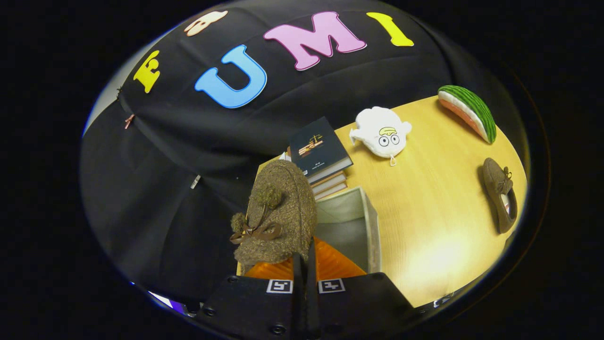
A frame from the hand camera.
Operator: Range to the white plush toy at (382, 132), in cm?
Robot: approx. 38cm
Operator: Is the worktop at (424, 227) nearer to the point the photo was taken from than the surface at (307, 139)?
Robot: yes
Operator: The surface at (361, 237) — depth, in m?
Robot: approx. 0.33m
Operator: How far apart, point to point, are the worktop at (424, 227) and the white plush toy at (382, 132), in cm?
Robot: approx. 30cm
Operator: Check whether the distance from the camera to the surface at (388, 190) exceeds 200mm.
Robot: yes
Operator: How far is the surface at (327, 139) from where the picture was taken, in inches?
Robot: approx. 18in
